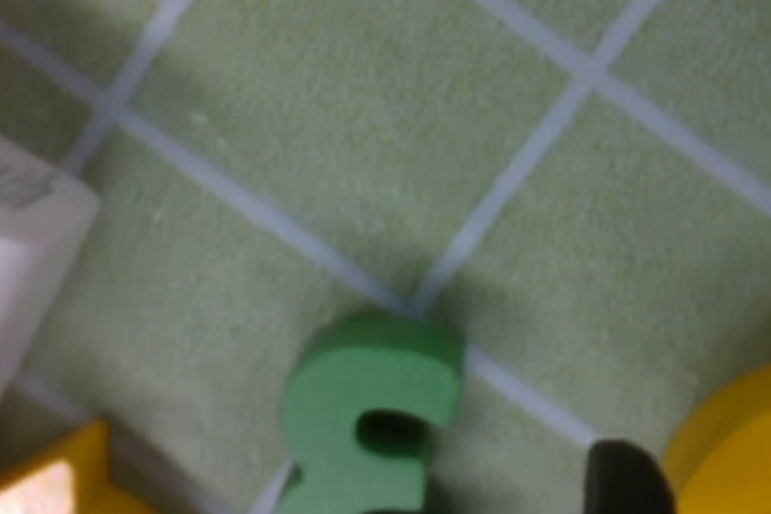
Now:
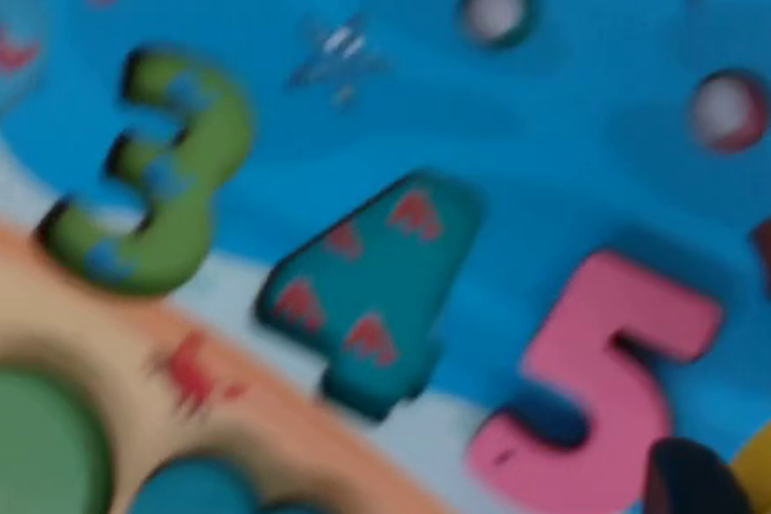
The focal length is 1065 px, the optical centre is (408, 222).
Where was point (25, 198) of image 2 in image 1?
out of view
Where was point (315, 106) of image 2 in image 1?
out of view
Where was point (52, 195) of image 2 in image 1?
out of view
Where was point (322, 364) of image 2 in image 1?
out of view
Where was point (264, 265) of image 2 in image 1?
out of view
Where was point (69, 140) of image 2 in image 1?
out of view
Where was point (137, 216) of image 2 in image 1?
out of view
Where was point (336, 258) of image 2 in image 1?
out of view
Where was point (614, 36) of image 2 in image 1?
out of view
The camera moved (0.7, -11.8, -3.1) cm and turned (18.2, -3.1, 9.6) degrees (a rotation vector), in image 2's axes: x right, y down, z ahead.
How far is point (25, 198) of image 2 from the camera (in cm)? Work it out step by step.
In image 1: out of view, so can't triangulate
Depth ≈ 18.3 cm
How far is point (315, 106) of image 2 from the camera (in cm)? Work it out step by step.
In image 1: out of view, so can't triangulate
Depth ≈ 17.7 cm
